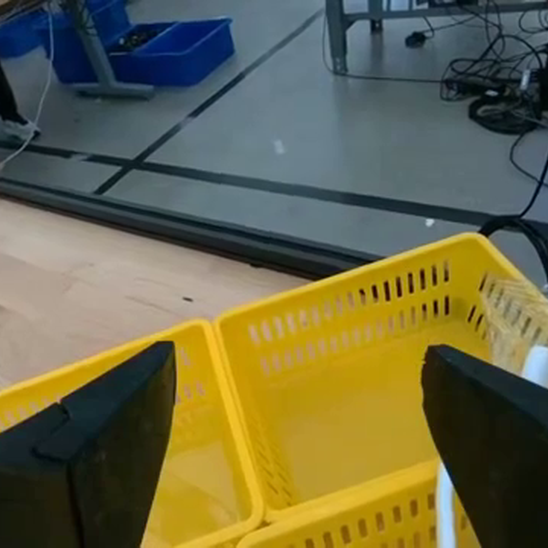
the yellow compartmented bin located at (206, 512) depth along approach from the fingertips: 9.5cm
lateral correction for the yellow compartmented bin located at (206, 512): left
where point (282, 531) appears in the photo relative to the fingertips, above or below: below
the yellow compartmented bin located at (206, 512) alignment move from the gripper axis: left: 3.2cm; down: 14.4cm
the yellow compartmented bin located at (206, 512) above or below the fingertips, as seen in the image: below
